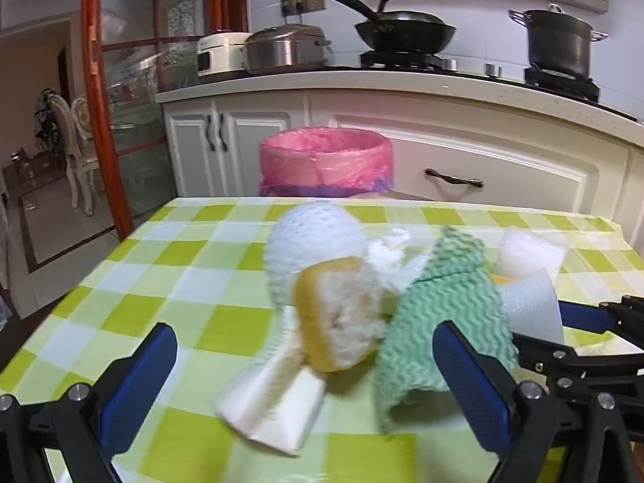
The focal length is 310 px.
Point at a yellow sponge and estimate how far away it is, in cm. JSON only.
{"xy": [335, 294], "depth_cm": 16.8}
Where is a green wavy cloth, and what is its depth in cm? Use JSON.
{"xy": [454, 288], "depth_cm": 18.0}
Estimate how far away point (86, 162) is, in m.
1.997
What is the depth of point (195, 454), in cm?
15.2
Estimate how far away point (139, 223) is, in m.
1.371
